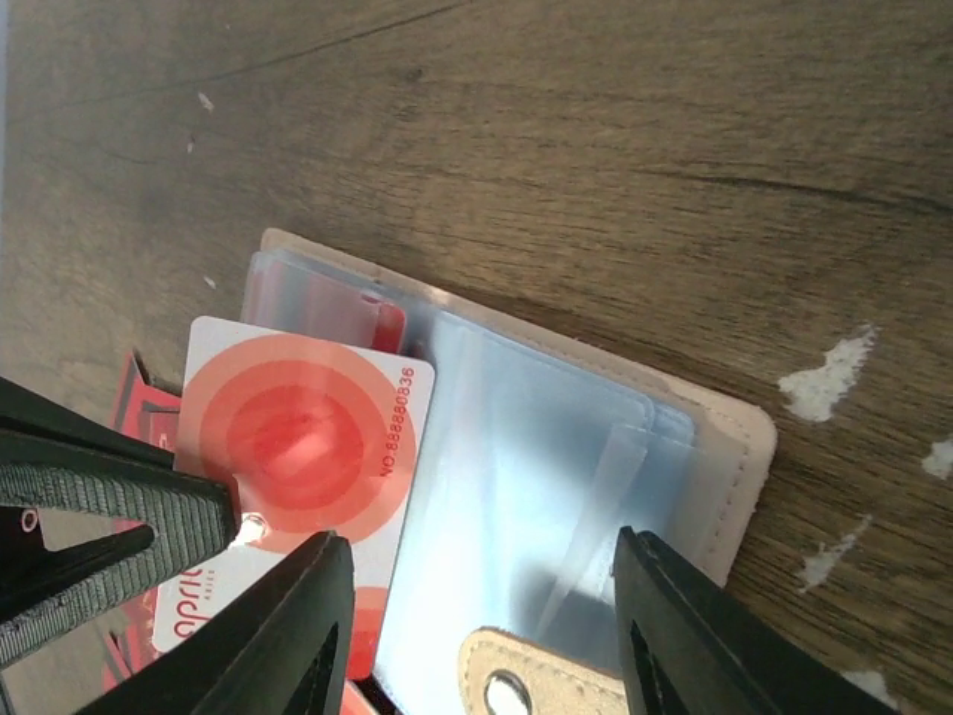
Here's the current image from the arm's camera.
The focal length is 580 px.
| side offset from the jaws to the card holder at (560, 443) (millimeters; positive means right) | 14 |
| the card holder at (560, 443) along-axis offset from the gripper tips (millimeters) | 20 |
